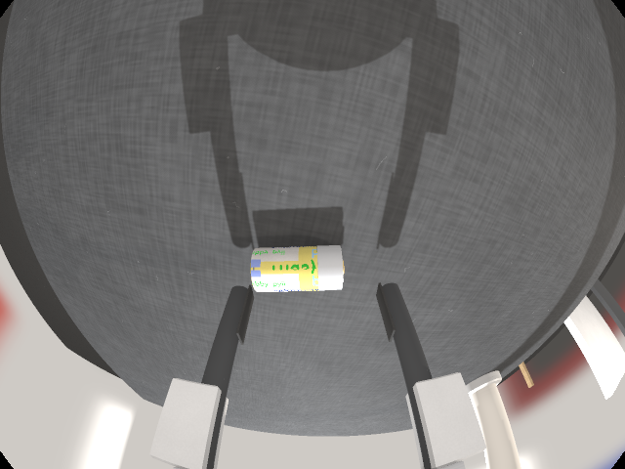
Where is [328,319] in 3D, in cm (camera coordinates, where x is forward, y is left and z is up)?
(18.3, -1.3, -6.9)

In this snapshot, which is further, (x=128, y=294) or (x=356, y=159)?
(x=128, y=294)

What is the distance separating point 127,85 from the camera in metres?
0.086

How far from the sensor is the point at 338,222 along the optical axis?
0.441 feet

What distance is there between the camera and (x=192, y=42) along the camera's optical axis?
79 mm

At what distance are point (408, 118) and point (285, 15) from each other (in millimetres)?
79

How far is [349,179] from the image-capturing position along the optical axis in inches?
4.75

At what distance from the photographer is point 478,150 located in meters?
0.108

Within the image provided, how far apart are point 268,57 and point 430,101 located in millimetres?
82

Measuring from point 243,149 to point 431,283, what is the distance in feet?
0.517

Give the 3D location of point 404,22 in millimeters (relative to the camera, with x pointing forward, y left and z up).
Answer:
(75, -44, 101)

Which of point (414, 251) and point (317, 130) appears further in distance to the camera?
point (414, 251)

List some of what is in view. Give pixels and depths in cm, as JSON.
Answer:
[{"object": "battery", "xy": [297, 269], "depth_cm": 12.3}]

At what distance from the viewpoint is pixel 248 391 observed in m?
0.284

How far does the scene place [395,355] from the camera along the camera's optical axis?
220 mm

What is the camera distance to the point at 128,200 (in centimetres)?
12.5

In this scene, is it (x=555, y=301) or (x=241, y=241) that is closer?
(x=241, y=241)

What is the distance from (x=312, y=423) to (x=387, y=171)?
525mm
